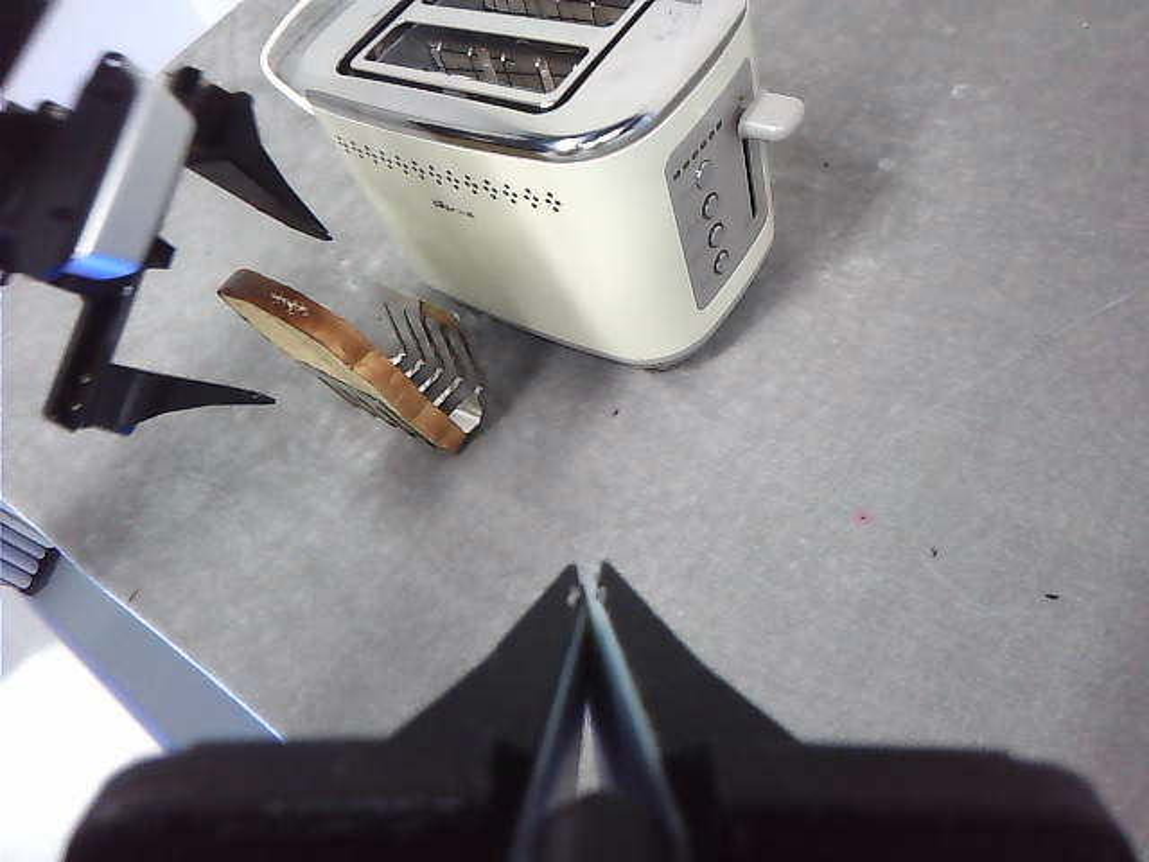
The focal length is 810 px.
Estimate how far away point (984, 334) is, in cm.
45.6
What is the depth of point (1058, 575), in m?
0.376
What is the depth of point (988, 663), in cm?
36.4
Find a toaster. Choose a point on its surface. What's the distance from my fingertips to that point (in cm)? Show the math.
Where the fingertips would meet: pixel (595, 622), depth ≈ 12.3 cm
Toaster: pixel (557, 157), depth ≈ 36.8 cm
Ahead = object depth − fingertip depth = 36.8 − 12.3 = 24.5 cm
Right of the fingertips ≈ -1.5 cm
Down from the fingertips ≈ -15.3 cm
Straight-line distance = √(ahead² + right² + down²) = √(24.5² + (-1.5)² + (-15.3)²) = 28.9 cm
